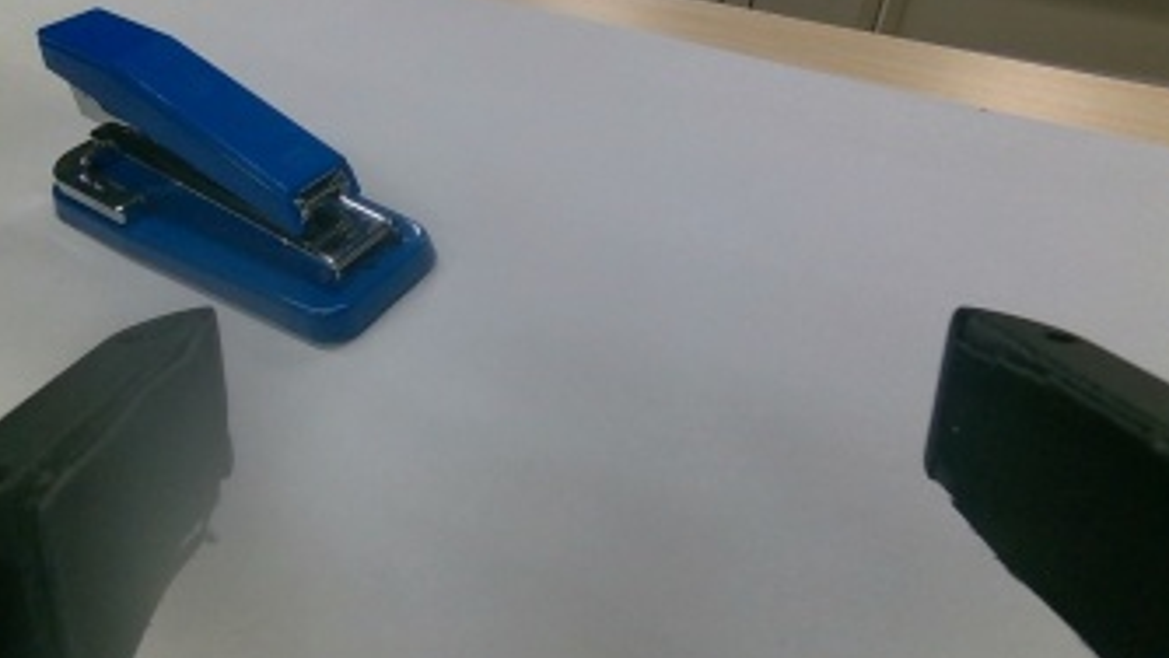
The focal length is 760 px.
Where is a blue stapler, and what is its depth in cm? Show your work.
Location: (201, 183)
Edge pixels: (170, 272), (262, 99)
Apparent size = √((262 - 170)² + (272 - 99)²) = 196 px
Real size ≈ 5.9 cm
Distance from the camera = focal length × real size / apparent size = 760 × 5.9 / 196 = 22.9 cm
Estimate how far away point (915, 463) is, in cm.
17.3
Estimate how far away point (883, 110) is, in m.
0.291
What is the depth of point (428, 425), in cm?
18.6
